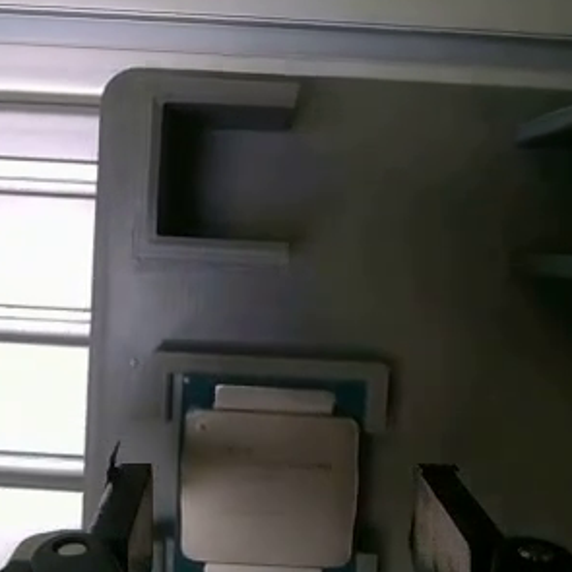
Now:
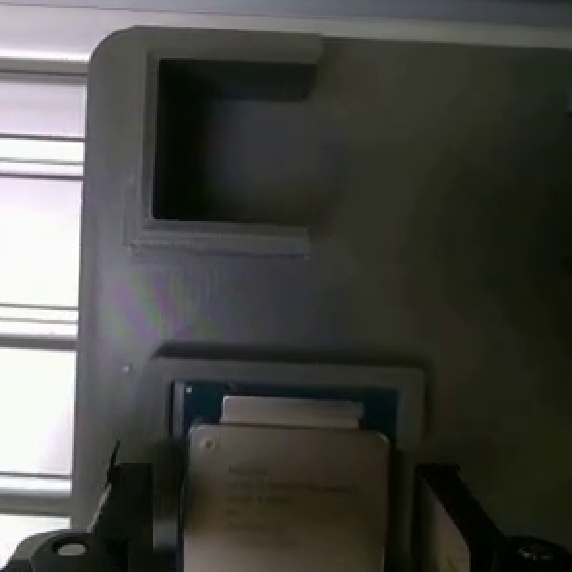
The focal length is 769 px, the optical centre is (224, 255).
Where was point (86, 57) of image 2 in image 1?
[98, 91]
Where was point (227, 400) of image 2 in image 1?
[219, 389]
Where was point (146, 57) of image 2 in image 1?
[151, 101]
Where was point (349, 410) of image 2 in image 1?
[324, 398]
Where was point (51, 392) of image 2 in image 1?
[67, 380]
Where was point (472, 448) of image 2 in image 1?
[432, 433]
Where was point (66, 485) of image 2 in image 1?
[80, 465]
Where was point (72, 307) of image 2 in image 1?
[86, 308]
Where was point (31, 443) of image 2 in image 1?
[50, 424]
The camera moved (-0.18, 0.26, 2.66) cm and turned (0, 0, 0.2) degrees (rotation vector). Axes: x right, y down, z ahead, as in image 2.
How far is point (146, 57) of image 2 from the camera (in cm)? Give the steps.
Match in image 1: (151, 101)
Lens distortion: small
With the camera's turn undone = (151, 101) rotated by (0, 0, -0.2) degrees = (150, 101)
Parallax in y = 101 - 57 = 44 px
Pixels from centre = 101 - 255 = -154 px
Depth = (focal length * move down - pixels from centre * move ahead) / parallax = (769 * 0.26 - (-154) * 2.66) / 44 = (199.94 - (-409.64)) / 44 = 609.58 / 44 = 13.9 cm
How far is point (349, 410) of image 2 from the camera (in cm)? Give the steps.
Match in image 1: (324, 398)
Lens distortion: small
With the camera's turn undone = (324, 398) rotated by (0, 0, -0.2) degrees = (324, 398)
Parallax in x = 324 - 349 = -25 px
Pixels from centre = 324 - 224 = 100 px
Depth = (focal length * move right - pixels from centre * move ahead) / parallax = (769 * (-0.18) - 100 * 2.66) / (-25) = (-138.42 - 266) / (-25) = -404.42 / (-25) = 16.2 cm
